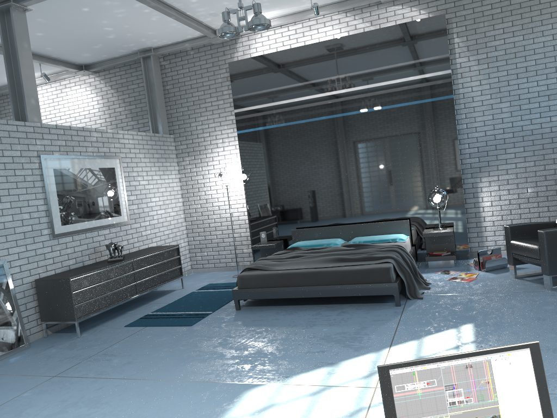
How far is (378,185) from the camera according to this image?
24.0 feet

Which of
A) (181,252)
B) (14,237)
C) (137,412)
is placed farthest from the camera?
(181,252)

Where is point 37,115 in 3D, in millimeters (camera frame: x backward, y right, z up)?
(-5848, -2925, 1138)

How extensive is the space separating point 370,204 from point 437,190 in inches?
40.7

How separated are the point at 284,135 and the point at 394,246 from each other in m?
2.77

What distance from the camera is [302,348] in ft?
13.6

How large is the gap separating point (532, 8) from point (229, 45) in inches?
178

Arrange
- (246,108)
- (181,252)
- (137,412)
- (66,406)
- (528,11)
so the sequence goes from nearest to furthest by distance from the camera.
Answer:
(137,412)
(66,406)
(528,11)
(246,108)
(181,252)

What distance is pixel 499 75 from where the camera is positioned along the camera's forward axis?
22.1 ft

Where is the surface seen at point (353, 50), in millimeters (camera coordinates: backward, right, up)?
(-7242, 1123, 2372)

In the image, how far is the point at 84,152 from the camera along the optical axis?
21.3 feet

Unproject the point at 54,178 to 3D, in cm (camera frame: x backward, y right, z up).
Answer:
(-595, -276, 38)

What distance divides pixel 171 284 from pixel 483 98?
5531 mm

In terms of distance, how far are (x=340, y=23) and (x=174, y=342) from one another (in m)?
5.32

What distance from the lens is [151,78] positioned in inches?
331

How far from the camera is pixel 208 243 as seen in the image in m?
8.57

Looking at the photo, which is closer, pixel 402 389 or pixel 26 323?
pixel 402 389

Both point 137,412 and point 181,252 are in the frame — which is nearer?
point 137,412

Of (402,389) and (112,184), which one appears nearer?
(402,389)

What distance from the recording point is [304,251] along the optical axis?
21.2 ft

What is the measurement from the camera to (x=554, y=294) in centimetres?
479

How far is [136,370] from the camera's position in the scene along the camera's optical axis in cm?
411

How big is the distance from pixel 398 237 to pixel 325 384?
366 centimetres
